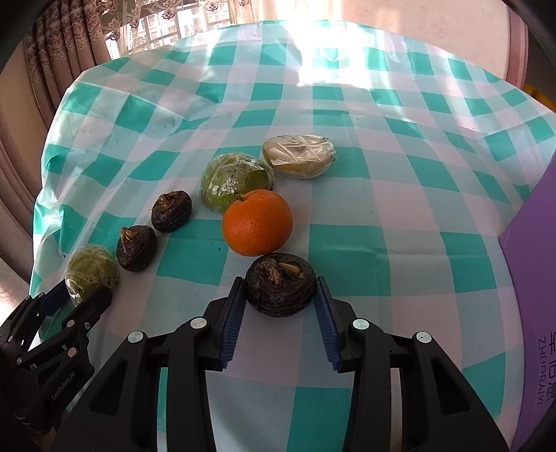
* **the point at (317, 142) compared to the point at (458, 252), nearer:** The point at (458, 252).
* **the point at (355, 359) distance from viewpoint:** 2.4 inches.
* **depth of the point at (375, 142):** 8.9 inches.
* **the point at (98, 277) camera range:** 4.8 inches.
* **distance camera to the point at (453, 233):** 5.5 inches.
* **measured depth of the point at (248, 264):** 5.6 inches.
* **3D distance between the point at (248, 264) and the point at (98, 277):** 5.0 inches.
